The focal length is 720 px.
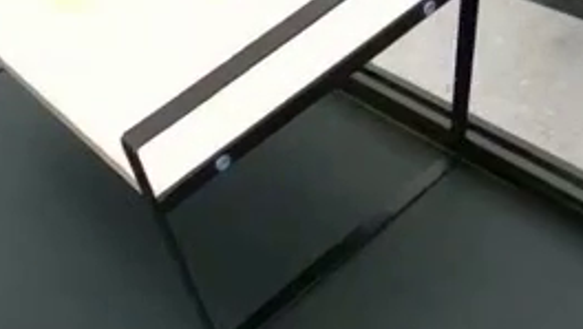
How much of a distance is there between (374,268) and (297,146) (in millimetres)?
117

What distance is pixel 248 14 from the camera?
372mm

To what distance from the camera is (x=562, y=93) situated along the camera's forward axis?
1706mm

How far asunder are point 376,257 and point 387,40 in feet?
0.462

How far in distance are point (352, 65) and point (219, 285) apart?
0.168 m

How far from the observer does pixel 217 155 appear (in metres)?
0.307

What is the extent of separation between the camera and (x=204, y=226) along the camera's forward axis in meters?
0.472

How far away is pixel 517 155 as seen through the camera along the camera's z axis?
448 millimetres

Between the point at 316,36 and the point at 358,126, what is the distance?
17.2cm

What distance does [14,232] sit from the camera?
1.629ft

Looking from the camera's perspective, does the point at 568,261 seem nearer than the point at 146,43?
No

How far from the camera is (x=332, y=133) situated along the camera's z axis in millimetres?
511

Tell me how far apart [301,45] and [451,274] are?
164mm

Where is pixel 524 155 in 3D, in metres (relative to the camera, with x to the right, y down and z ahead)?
(0.134, -0.004, 0.448)

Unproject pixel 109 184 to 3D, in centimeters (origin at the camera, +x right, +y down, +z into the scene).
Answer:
(-13.5, 1.4, 51.4)

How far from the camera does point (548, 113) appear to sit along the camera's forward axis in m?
1.674

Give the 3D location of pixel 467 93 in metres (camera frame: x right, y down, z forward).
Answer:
(0.098, -0.039, 0.435)

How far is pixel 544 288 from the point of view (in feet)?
1.322

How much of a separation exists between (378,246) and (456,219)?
0.159 feet
